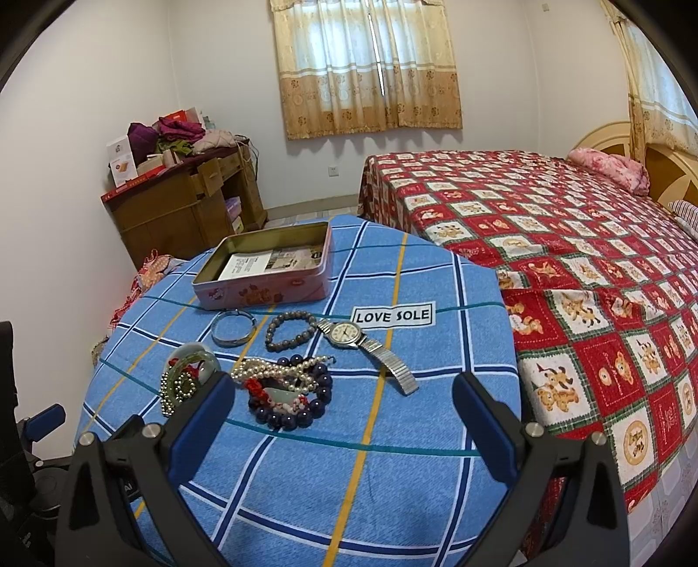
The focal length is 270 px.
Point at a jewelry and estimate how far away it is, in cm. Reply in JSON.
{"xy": [275, 347], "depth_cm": 28.7}
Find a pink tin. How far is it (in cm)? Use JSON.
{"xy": [282, 286], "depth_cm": 34.1}
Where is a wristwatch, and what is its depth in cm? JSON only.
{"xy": [345, 335], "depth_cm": 28.8}
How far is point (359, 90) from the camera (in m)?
1.656
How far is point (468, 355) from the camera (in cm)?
22.5
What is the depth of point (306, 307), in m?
0.343
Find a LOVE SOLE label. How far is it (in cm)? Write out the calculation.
Position in the image: (408, 315)
Edge pixels: (351, 319), (434, 313)
Span in pixels = √((434 − 351)² + (319 − 313)²) = 83 px
Real span ≈ 9.6 cm
Distance = focal length × real span / span in pixels = 270 × 9.6 / 83 = 31.2 cm
